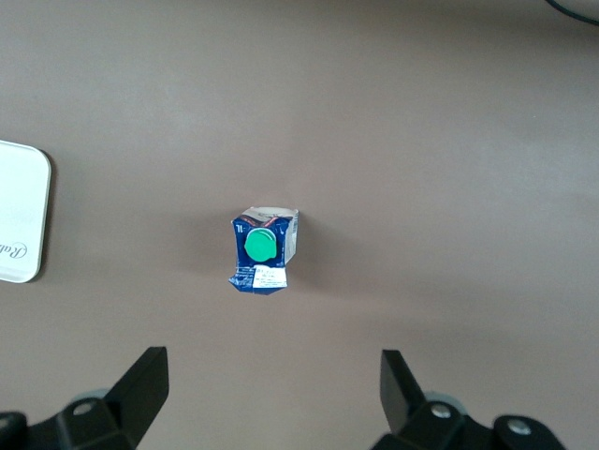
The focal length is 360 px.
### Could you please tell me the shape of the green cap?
Roughly round

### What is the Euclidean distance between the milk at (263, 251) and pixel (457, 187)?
34.1 centimetres

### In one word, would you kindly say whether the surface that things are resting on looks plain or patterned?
Plain

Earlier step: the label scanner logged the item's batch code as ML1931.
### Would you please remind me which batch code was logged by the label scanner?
ML1931

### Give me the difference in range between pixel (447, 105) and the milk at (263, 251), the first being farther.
16.3 centimetres

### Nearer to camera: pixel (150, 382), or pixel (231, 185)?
Pixel (150, 382)

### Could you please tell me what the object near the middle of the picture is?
It is a small blue and white drink carton with a green cap.

